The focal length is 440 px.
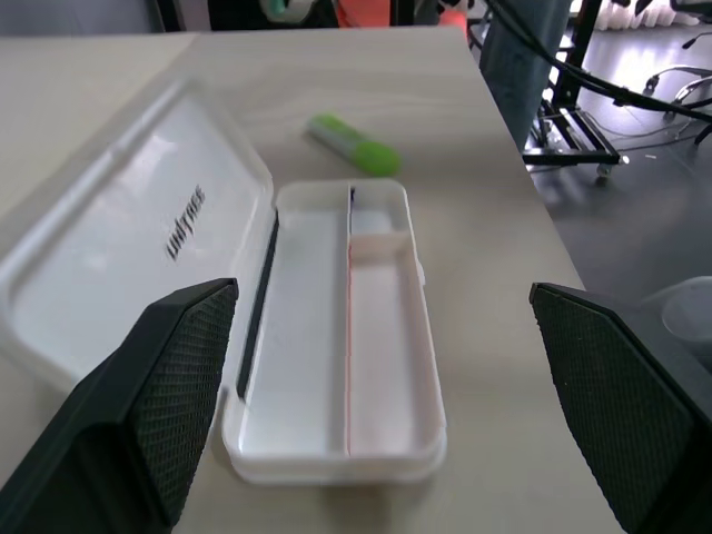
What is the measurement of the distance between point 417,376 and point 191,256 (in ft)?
0.38

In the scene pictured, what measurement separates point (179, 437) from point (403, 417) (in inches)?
5.09

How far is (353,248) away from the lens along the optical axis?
0.847 ft

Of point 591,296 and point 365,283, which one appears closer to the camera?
point 591,296

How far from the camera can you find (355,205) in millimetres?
297

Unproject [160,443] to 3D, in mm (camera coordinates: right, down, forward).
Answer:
(-29, 26, 64)

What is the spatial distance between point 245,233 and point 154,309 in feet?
0.59

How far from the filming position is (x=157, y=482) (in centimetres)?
6.3

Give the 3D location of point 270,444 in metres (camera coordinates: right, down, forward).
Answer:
(-0.034, 0.071, 0.175)

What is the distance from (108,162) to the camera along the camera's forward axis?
0.17m

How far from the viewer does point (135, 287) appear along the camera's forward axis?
0.16m

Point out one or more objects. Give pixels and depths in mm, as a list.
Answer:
- tray (367, 335): 218 mm

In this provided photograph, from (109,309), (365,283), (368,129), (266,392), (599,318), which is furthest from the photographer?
(368,129)

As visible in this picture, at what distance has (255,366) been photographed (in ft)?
0.67

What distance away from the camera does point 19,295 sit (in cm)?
12.0

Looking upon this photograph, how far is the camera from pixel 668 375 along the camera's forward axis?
62 mm

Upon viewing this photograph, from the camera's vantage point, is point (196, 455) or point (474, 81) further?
point (474, 81)

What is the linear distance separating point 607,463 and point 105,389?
0.08 metres
